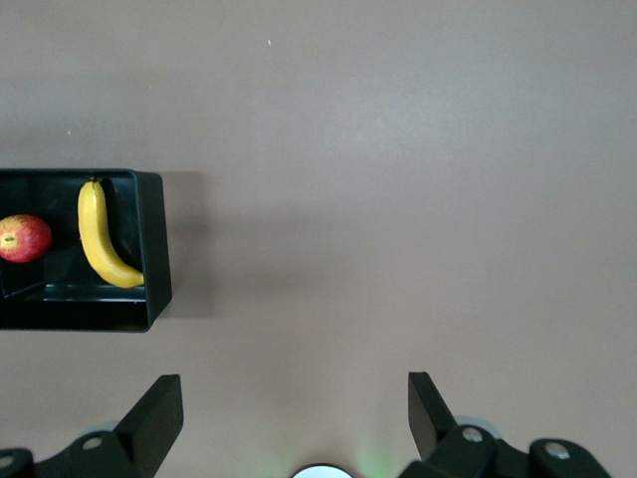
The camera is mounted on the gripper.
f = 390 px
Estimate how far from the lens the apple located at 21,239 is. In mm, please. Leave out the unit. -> 587
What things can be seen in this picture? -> Apple, banana, dark tray, gripper fingers
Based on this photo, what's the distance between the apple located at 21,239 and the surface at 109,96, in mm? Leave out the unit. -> 261
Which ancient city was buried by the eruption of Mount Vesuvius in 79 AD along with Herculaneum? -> Pompeii
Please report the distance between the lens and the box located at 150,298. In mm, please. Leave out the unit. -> 574
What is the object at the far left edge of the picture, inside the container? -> It is a red apple with some yellow on it.
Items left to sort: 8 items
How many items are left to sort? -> There are 8 items left to sort.
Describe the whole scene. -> A dark, open container holding an apple and a banana sits at the left on a plain grey surface. Two black gripper fingers reach in from the bottom of the picture, and the rest of the surface is mostly empty.
